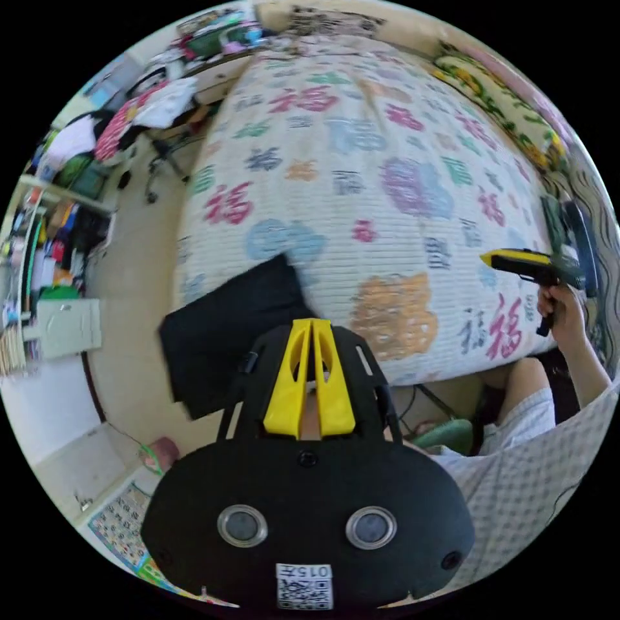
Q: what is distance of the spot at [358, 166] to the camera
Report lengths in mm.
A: Estimated at 374 millimetres.
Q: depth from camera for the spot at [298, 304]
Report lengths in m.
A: Estimated at 0.389 metres.
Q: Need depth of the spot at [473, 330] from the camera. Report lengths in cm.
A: Roughly 39.7 centimetres from the viewpoint.
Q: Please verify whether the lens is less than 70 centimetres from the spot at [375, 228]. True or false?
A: true
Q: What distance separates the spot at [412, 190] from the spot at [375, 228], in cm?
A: Best guess: 17.2 centimetres.
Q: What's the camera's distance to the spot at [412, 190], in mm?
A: Around 374 millimetres.
